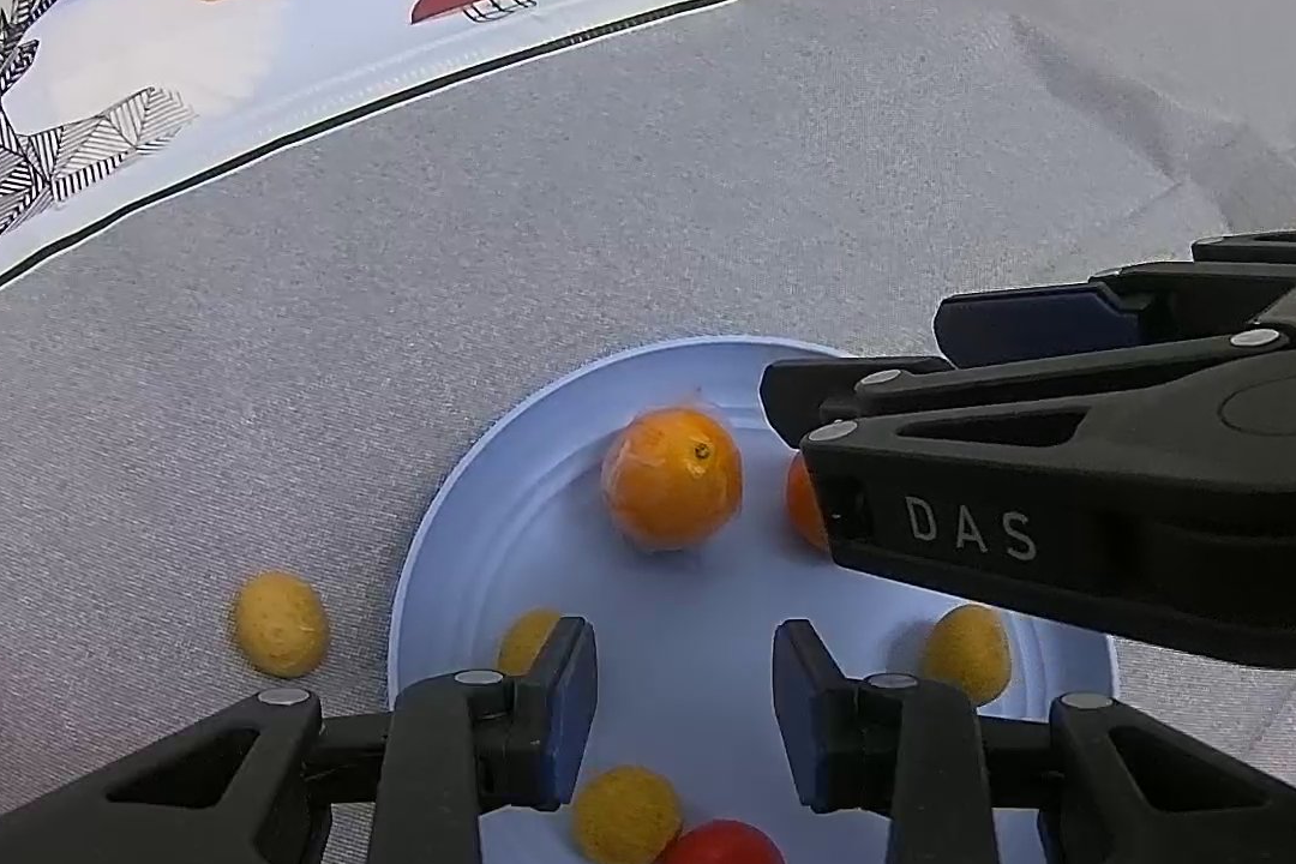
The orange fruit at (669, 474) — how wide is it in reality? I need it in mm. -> ~38 mm
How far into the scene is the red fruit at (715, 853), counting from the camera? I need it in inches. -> ~7.7 in
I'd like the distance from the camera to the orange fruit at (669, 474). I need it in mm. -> ~232 mm
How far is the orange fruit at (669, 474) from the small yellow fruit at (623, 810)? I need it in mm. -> ~87 mm
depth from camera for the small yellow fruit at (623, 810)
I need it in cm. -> ~20.3 cm
